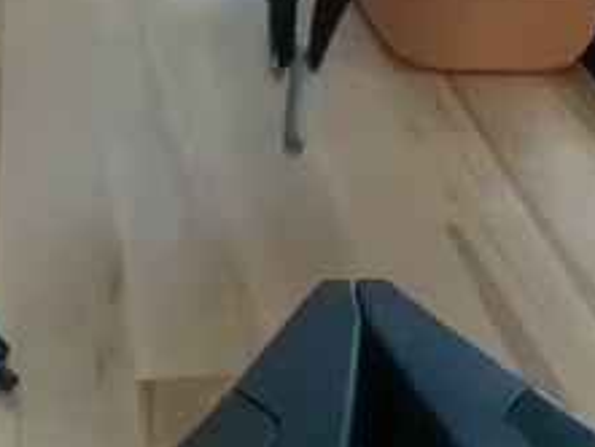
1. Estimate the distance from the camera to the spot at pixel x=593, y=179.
Estimated at 41.4 cm.
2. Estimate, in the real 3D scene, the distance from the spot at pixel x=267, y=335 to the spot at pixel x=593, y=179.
approx 19.5 cm
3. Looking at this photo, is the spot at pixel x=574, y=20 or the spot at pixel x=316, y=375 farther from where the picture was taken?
The spot at pixel x=574, y=20 is farther.
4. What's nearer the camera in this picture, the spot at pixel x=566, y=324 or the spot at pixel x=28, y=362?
Looks like the spot at pixel x=28, y=362.
